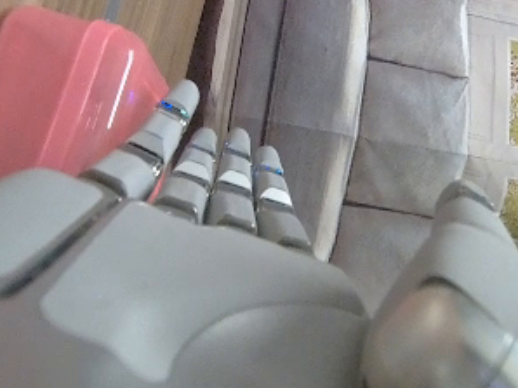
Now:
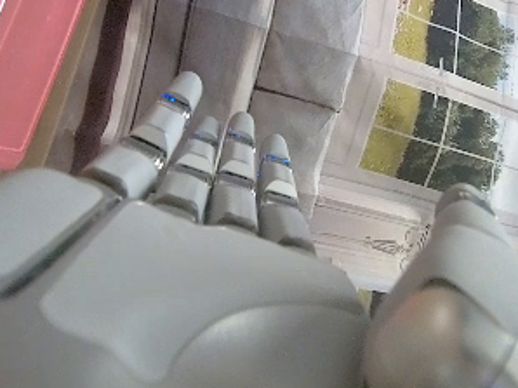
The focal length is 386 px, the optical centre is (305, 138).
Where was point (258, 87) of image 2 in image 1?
[348, 203]
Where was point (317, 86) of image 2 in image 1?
[418, 195]
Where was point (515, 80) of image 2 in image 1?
out of view
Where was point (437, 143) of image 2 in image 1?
out of view
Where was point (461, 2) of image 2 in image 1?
out of view
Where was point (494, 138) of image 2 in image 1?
out of view
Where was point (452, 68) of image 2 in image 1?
out of view
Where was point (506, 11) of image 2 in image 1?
out of view
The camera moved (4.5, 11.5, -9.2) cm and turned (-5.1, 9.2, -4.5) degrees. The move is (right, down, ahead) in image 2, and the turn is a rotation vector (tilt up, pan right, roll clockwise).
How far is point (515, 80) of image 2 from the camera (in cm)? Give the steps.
In image 1: out of view, so can't triangulate
Depth by eye: about 74.8 cm
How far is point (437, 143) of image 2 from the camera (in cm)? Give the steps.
In image 1: out of view, so can't triangulate
Depth by eye: about 69.2 cm
